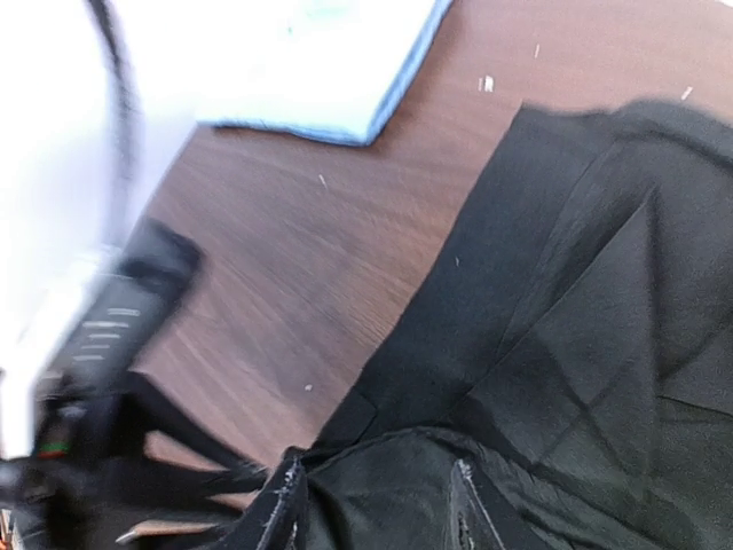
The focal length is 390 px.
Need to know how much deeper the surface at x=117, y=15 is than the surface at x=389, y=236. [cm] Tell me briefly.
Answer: The surface at x=117, y=15 sits 10 centimeters further back.
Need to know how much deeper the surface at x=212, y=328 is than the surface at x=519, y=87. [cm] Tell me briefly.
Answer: The surface at x=212, y=328 sits 6 centimeters further back.
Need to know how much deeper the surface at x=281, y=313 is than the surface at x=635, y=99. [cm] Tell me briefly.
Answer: The surface at x=281, y=313 sits 8 centimeters further back.
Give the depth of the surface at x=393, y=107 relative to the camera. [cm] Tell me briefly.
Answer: 27 centimeters from the camera.
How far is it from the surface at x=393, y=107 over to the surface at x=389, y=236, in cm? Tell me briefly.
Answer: Around 11 centimeters.
